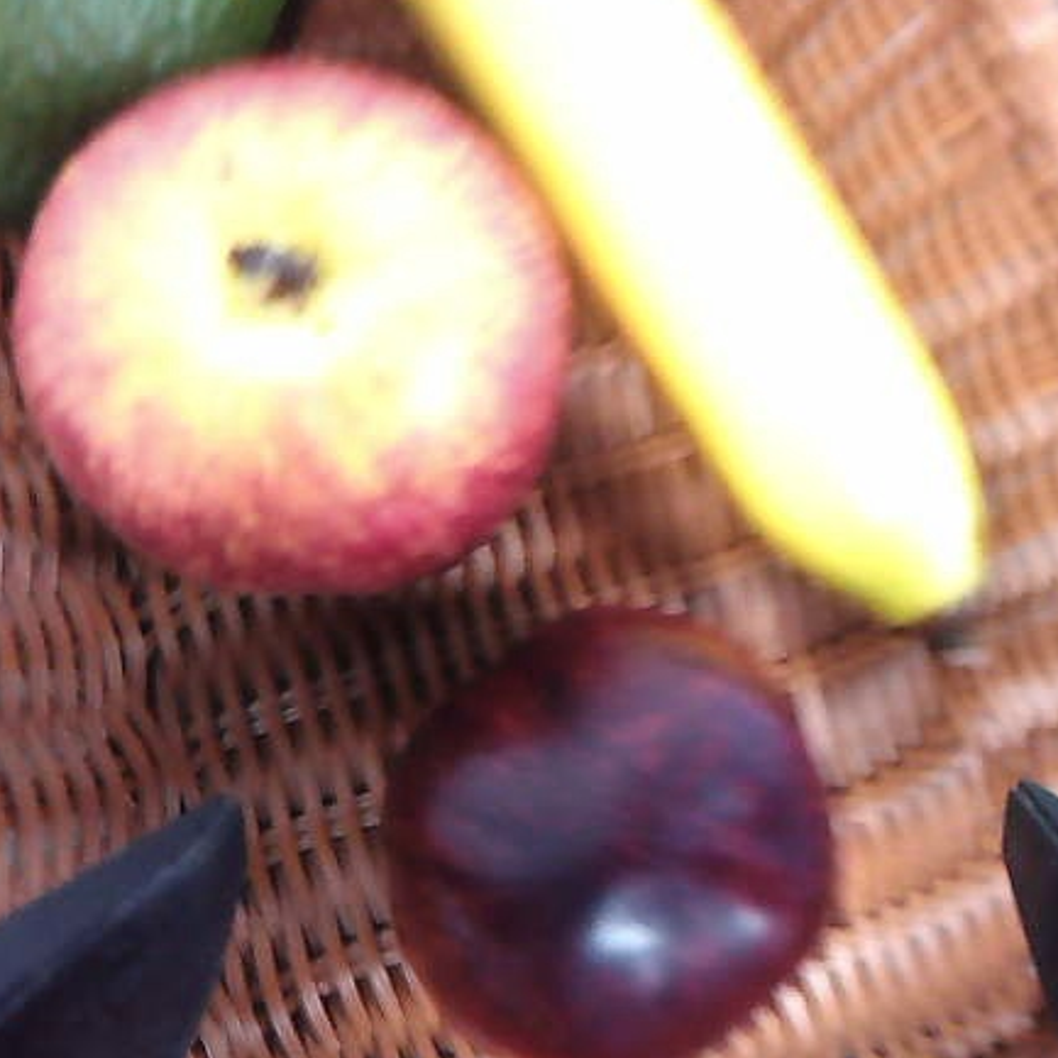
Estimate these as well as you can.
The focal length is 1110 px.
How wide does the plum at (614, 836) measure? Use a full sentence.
Side to side, the width of the plum at (614, 836) is about 5.8cm.

